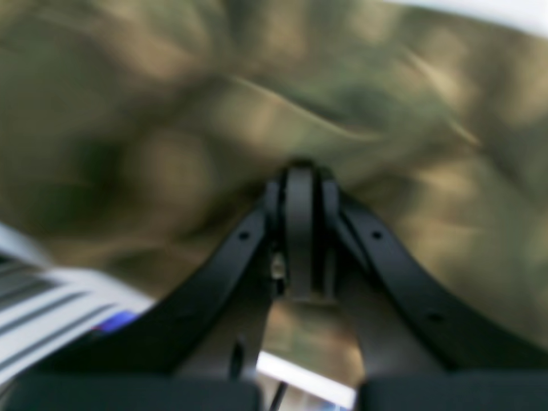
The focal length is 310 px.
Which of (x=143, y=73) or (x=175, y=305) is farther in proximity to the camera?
(x=143, y=73)

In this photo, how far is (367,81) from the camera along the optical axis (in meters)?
0.11

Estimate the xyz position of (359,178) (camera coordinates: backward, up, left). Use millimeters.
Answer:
(-110, 10, -31)

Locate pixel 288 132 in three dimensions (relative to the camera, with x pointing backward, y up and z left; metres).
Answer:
(-0.112, 0.026, -0.006)

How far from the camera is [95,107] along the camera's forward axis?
5.25 inches

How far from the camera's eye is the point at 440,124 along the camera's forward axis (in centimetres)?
10.4

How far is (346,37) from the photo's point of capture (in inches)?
4.51

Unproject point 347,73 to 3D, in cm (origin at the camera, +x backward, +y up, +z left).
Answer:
(-11.3, 4.9, -2.7)

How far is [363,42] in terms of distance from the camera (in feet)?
0.38

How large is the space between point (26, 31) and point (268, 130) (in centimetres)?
10.6

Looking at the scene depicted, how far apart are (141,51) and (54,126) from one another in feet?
0.15

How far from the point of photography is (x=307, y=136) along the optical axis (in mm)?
111

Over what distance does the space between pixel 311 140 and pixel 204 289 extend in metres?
0.07

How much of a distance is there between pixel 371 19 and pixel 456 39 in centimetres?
3.3

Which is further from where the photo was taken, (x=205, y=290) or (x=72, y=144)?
(x=72, y=144)

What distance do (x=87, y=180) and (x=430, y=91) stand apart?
5.56 inches

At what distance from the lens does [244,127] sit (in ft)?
0.37

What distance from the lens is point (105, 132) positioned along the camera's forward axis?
135mm

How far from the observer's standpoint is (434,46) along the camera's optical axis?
0.362ft

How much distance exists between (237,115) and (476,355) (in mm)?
99

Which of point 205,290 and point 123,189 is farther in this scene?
point 123,189
